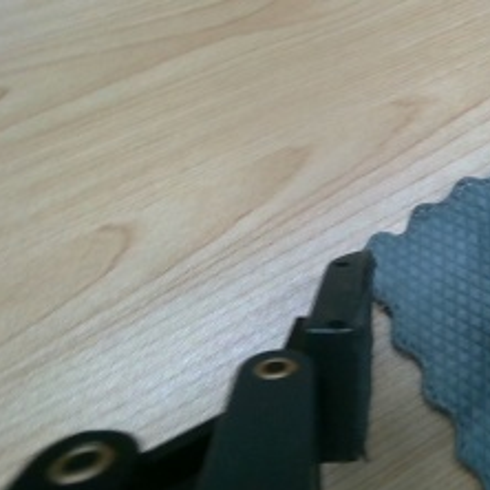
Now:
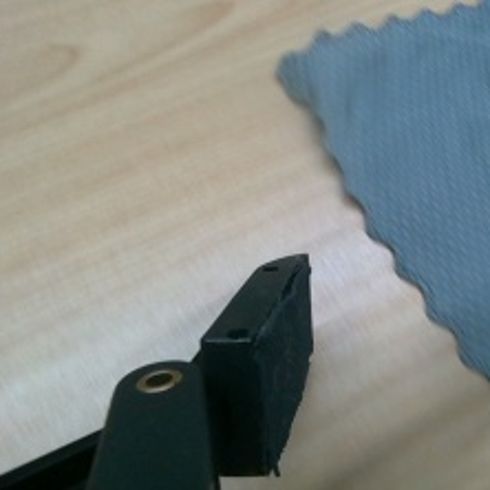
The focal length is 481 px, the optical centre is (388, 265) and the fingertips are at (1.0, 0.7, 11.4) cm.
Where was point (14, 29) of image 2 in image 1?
[66, 204]
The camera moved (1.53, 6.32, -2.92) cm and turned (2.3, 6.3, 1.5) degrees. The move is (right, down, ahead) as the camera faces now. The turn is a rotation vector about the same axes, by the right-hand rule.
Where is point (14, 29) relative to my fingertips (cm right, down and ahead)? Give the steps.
Same point in image 1: (66, 204)
Lens distortion: small
Corrected for the turn = (66, 204) rotated by (-2.3, -6.3, -1.5) degrees = (-17, 229)
Disparity in y = 229 - 29 = 200 px
Pixels from centre = 229 - 265 = -36 px
Depth = (focal length × move down - pixels from centre × move ahead) / disparity = (481 × 6.32 - (-36) × (-2.92)) / 200 = (3039.92 - 105.12) / 200 = 2934.8 / 200 = 14.7 cm
Right of the camera ≈ -11.6 cm
Down from the camera ≈ -7.3 cm
Offset = (right, down, depth) - fingertips = (-11.6, -7.3, 14.7) - (1.0, 0.7, 11.4) = (-12.6, -8.0, 3.3) cm
Between the fingers? no
